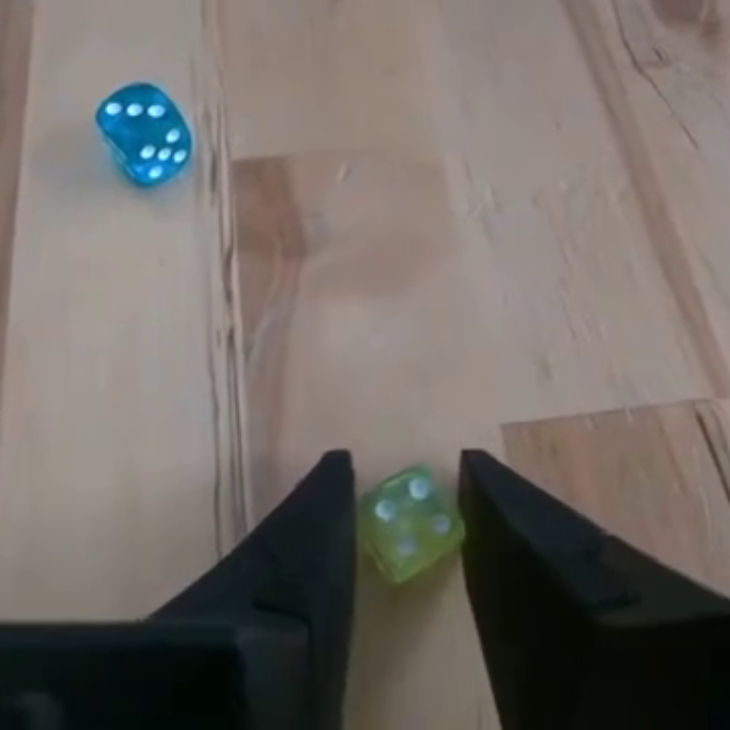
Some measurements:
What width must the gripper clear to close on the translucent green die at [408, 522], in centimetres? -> Around 1.4 centimetres
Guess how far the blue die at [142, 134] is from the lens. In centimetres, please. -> Around 10.4 centimetres
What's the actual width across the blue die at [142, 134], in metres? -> Around 0.013 metres
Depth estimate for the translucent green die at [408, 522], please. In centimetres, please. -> Around 8.7 centimetres
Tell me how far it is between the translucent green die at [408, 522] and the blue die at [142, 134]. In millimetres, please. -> Around 73 millimetres
